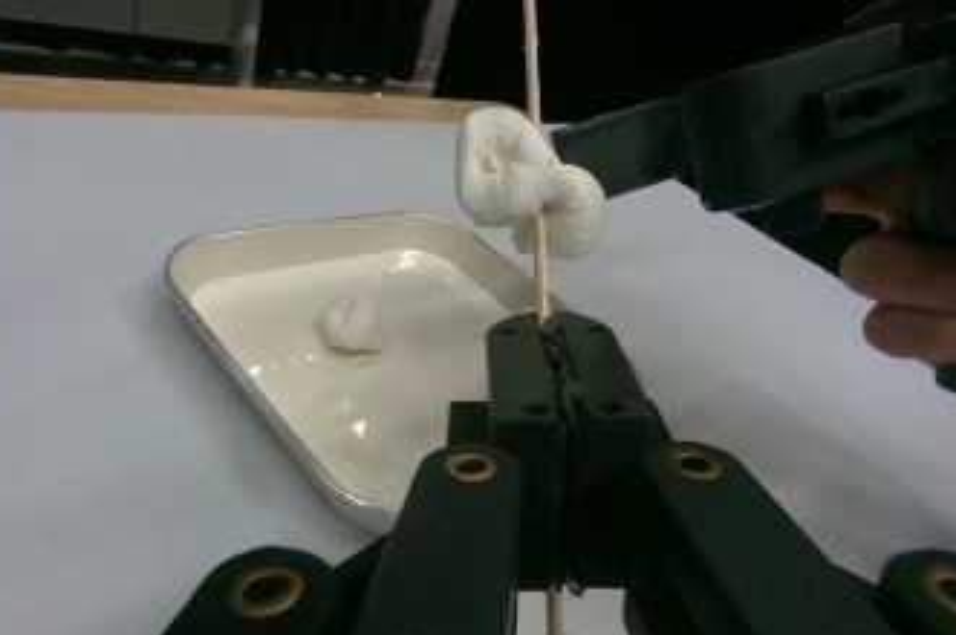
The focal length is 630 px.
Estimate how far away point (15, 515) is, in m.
0.155
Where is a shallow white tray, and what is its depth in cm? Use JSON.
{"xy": [350, 408], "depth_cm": 21.8}
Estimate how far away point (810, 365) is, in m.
0.369
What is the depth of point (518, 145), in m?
0.162
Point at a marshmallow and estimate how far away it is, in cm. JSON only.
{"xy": [350, 318], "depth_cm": 23.8}
